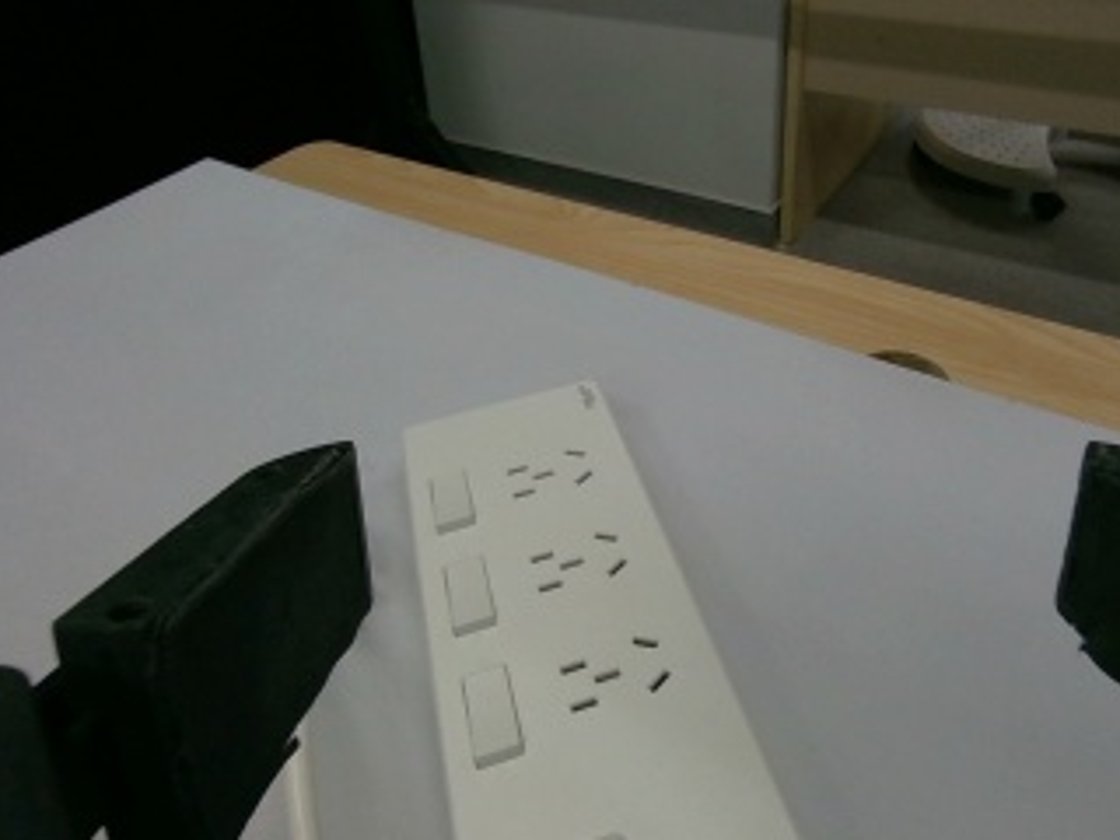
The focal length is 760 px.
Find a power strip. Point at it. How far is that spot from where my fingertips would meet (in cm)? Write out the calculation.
Where the fingertips would meet: pixel (702, 463), depth ≈ 11.2 cm
Power strip: pixel (600, 747), depth ≈ 21.2 cm
Ahead = object depth - fingertip depth = 21.2 - 11.2 = 10.0 cm
Right of the fingertips ≈ -2.1 cm
Down from the fingertips ≈ 8.5 cm
Total distance = √(ahead² + right² + down²) = √(10.0² + (-2.1)² + 8.5²) = 13.3 cm
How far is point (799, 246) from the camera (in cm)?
161.1
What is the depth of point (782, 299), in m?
0.443
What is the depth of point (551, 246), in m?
0.500
